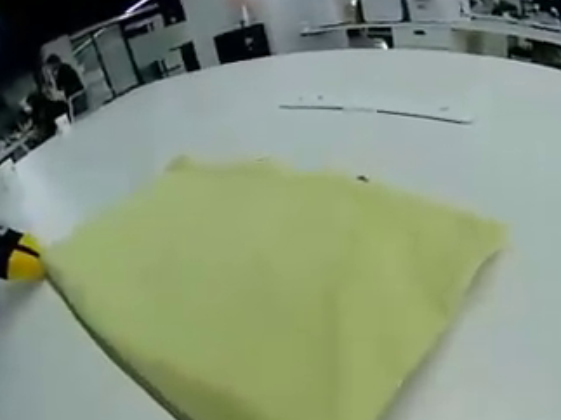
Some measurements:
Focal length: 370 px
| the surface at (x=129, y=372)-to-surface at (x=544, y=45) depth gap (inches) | 119.8 |
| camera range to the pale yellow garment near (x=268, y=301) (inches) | 8.0 |
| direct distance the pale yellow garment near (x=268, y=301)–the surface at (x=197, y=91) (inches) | 34.1 |
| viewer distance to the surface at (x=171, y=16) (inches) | 124.3 |
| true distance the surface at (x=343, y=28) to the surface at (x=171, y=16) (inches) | 69.4 |
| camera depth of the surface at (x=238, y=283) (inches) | 8.8 |
